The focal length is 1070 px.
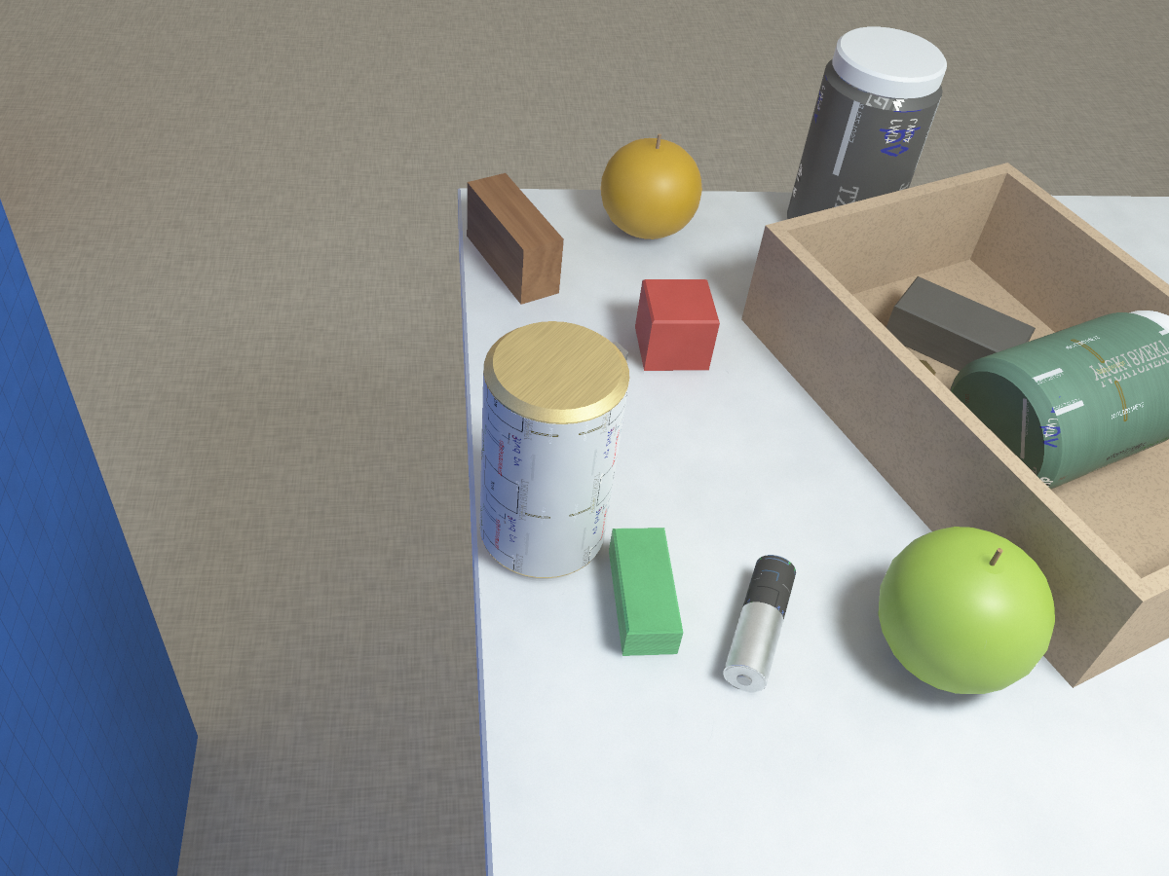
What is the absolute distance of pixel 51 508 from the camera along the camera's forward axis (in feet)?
2.78

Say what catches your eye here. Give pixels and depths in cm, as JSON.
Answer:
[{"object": "block", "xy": [513, 237], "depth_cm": 67.1}]

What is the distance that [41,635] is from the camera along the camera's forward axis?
82.1 centimetres

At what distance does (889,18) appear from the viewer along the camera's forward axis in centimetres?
291.3

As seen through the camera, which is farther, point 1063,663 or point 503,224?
point 503,224

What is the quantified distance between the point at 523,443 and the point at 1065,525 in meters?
0.26

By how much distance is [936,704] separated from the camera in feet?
1.70

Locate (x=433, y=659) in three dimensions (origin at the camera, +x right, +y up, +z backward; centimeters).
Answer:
(-20.3, -29.7, -143.7)

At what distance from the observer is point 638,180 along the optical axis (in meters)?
0.71

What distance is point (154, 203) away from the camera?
2.07 meters

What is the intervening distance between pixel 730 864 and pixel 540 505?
177mm

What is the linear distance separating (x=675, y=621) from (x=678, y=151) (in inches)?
13.83

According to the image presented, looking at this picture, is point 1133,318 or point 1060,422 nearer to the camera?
point 1060,422

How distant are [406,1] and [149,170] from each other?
36.64 inches

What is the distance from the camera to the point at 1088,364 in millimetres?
572

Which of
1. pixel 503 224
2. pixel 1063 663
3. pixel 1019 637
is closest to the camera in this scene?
pixel 1019 637

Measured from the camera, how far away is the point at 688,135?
2.41m

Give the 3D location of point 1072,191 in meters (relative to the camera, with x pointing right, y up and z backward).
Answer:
(1.086, 0.550, -2.385)
